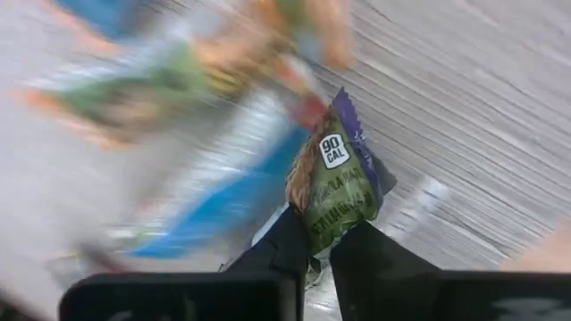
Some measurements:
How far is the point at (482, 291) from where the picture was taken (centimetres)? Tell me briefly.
The point at (482, 291) lies at roughly 3.5 cm from the camera.

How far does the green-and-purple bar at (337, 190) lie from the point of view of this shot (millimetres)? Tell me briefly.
Seen from the camera, the green-and-purple bar at (337, 190) lies at a depth of 88 mm.

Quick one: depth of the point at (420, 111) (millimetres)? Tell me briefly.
In camera coordinates, the point at (420, 111) has a depth of 116 mm.

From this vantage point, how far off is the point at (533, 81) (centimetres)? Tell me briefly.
The camera is separated from the point at (533, 81) by 10.3 cm.

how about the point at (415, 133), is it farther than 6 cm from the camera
yes

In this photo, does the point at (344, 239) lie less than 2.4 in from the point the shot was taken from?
no

